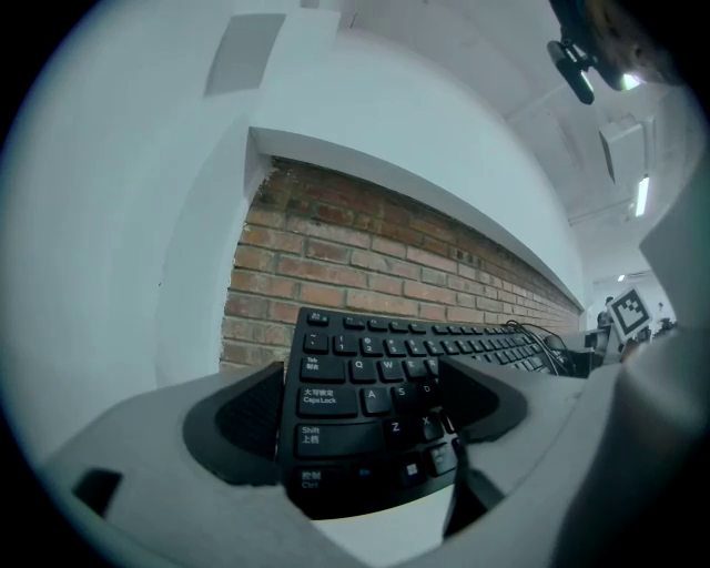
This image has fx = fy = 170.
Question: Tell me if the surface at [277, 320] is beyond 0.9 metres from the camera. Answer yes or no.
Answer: No.

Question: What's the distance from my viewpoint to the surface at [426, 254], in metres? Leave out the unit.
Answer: 0.545

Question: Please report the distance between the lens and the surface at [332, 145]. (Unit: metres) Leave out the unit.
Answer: 0.327

